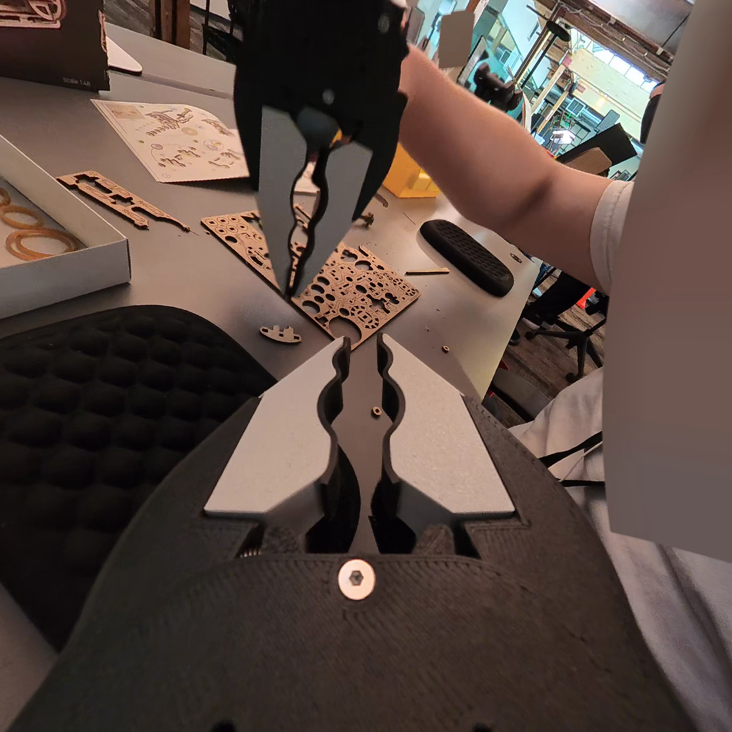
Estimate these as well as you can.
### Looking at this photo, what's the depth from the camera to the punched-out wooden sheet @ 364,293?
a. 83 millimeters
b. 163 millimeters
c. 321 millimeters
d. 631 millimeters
c.

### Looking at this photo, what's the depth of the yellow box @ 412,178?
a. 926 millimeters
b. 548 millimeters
b.

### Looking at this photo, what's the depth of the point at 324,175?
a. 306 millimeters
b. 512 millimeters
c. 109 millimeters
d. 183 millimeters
d.

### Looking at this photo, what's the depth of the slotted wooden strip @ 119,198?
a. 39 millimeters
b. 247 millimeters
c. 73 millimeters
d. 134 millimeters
b.

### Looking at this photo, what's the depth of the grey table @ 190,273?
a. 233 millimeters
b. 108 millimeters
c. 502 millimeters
a.

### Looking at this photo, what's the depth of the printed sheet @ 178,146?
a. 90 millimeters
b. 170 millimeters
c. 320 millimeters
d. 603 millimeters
c.

